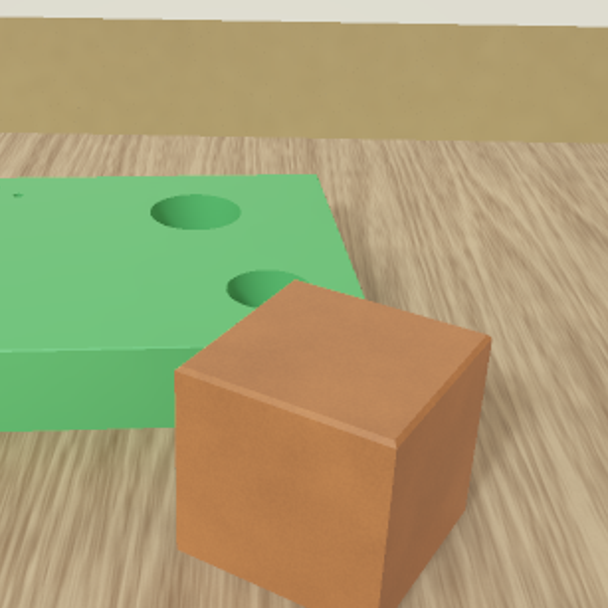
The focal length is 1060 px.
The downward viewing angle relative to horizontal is 28°.
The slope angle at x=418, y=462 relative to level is 90°.
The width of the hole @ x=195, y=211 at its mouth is 35 mm.
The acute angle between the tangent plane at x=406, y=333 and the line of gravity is 90°.
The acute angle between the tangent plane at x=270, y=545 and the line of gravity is 0°.
